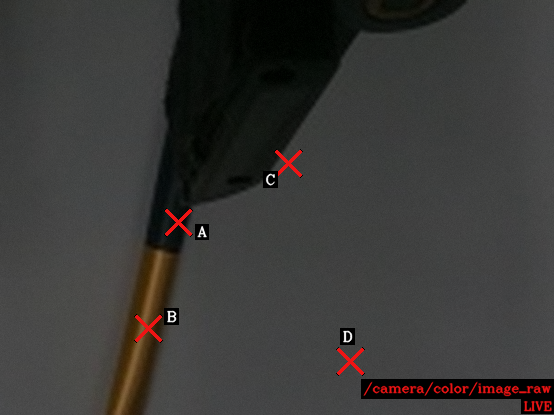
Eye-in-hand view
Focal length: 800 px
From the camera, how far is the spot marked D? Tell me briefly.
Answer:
Close to 17.8 centimetres.
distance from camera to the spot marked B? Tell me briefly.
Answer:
16.0 centimetres or so.
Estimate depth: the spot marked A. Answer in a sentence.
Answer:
It's about 16.0 centimetres away.
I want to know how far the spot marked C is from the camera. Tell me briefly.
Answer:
Depth: 16.9 centimetres.
